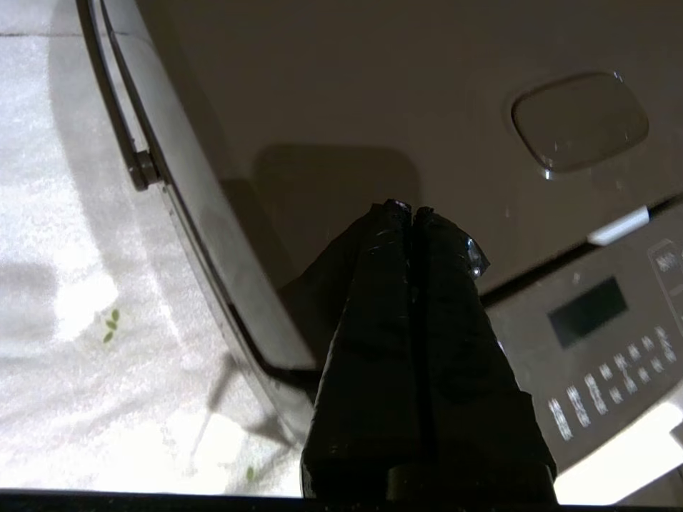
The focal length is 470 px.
Operator: Which of the spot at (334, 164) and the spot at (581, 307) is at the front, depth-wise?
(A) the spot at (334, 164) (B) the spot at (581, 307)
Robot: A
Operator: In the actual world, the spot at (98, 356) is how far from the spot at (334, 164)?
(A) 10 inches (B) 3 inches (C) 5 inches
Robot: A
Operator: How far does the camera sit from the spot at (295, 273)?
(A) 5 inches (B) 4 inches
Robot: A
Operator: Tell me which of the spot at (231, 122) and the spot at (27, 385) sits nearer to the lens.
(A) the spot at (27, 385) (B) the spot at (231, 122)
Robot: B
